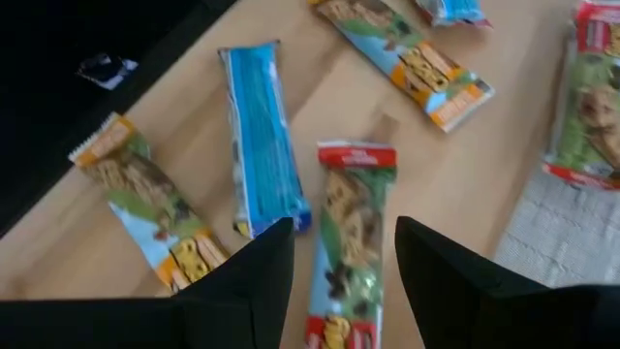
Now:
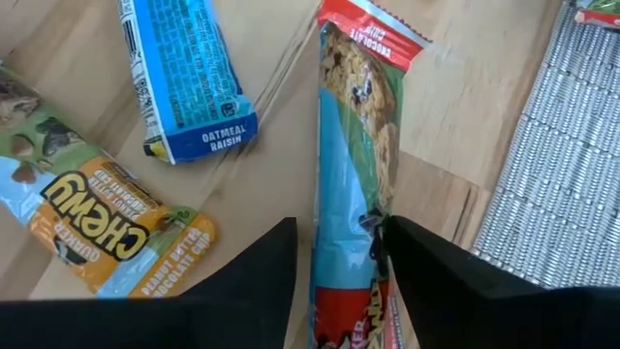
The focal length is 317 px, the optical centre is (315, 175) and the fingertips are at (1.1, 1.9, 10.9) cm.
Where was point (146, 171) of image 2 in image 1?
[232, 241]
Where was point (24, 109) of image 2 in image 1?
[166, 191]
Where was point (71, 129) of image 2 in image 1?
[191, 208]
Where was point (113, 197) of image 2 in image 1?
[213, 259]
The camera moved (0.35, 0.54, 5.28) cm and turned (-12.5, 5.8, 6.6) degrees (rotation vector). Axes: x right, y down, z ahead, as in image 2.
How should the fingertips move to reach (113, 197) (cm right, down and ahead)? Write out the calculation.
Match in image 1: (213, 259)
Lens distortion: small
With the camera's turn undone = (213, 259) rotated by (12.5, -5.8, -6.6) degrees = (187, 203)
Parallax in x = 187 − 113 = 74 px
Pixels from centre = 187 − 315 = -128 px
Depth = (focal length × move right − pixels from centre × move ahead) ÷ parallax = (317 × 0.35 − (-128) × 5.28) ÷ 74 = (110.95 − (-675.84)) ÷ 74 = 786.79 ÷ 74 = 10.6 cm
Right of the camera = (x − centre x) × depth ÷ focal length = (113 − 315) × 10.6 ÷ 317 = -6.8 cm
Down from the camera = (y − centre y) × depth ÷ focal length = (197 − 175) × 10.6 ÷ 317 = 0.7 cm
From the fingertips = (right, down, depth) − fingertips = (-6.8, 0.7, 10.6) − (1.1, 1.9, 10.9) = (-7.9, -1.2, -0.3) cm
Between the fingers? no
